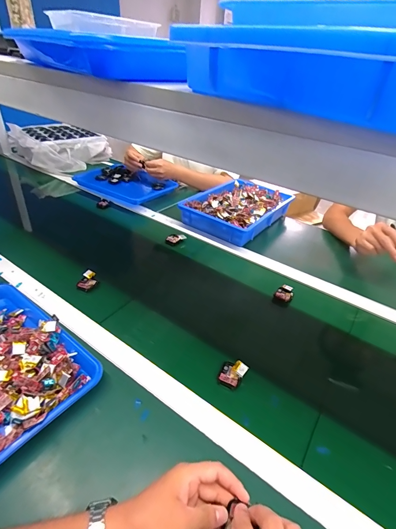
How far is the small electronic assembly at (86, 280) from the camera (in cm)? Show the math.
Edge pixels: (94, 272), (82, 291)
Real size ≈ 5.1 cm
Size in pixels = √((94 − 82)² + (291 − 272)²) = 22 px
Focal length ≈ 300 px
Depth = focal length × real size / size in pixels = 300 × 5.1 / 22 = 69.5 cm
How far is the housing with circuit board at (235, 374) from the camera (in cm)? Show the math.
Edge pixels: (240, 360), (224, 385)
Real size ≈ 5.0 cm
Size in pixels = √((240 − 224)² + (385 − 360)²) = 30 px
Depth = focal length × real size / size in pixels = 300 × 5.0 / 30 = 50.0 cm
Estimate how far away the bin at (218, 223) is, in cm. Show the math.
Edge pixels: (178, 207), (293, 197)
Real size ≈ 38.1 cm
Size in pixels = √((293 − 178)² + (207 − 197)²) = 115 px
Depth = focal length × real size / size in pixels = 300 × 38.1 / 115 = 99.4 cm
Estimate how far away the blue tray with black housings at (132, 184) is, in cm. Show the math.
Edge pixels: (72, 177), (178, 185)
Real size ≈ 40.4 cm
Size in pixels = √((178 − 72)² + (185 − 177)²) = 106 px
Depth = focal length × real size / size in pixels = 300 × 40.4 / 106 = 114.3 cm
